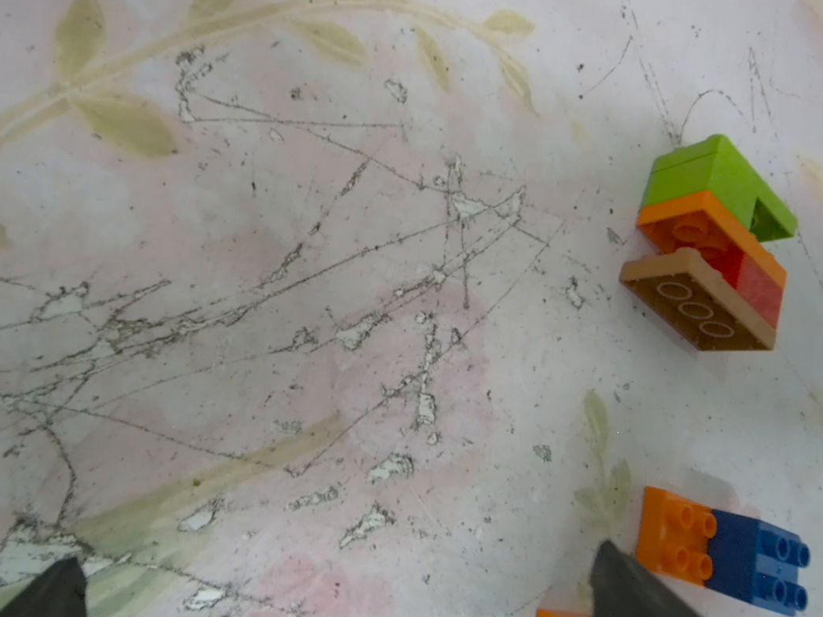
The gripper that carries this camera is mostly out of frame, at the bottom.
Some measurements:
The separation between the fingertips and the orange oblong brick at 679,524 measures 193 millimetres.
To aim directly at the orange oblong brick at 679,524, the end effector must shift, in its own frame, down.
